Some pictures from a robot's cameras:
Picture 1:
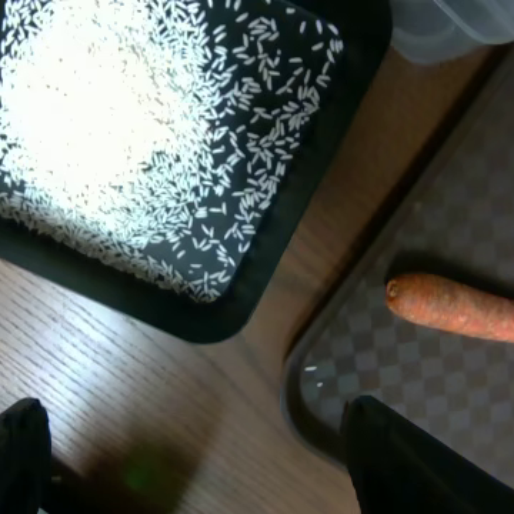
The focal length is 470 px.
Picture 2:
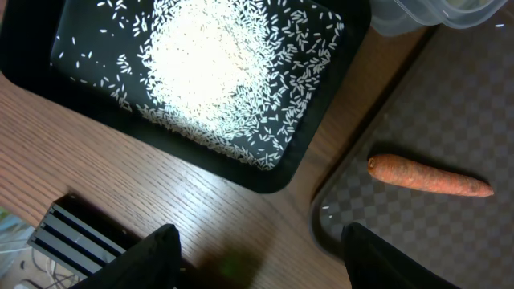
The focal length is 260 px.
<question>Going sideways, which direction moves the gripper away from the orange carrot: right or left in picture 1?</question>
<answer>Left</answer>
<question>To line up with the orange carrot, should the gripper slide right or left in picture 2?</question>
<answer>Right</answer>
